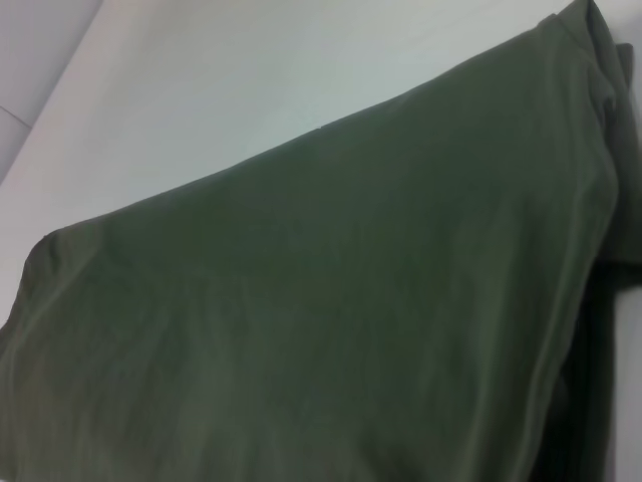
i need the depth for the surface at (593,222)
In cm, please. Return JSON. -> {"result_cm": 23}
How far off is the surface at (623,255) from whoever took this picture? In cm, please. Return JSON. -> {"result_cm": 22}
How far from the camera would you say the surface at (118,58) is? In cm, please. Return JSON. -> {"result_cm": 82}
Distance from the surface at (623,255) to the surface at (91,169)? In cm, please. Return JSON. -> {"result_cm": 58}
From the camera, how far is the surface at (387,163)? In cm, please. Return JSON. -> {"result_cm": 32}
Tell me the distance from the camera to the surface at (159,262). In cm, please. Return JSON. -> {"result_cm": 43}
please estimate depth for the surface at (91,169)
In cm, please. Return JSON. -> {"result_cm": 66}
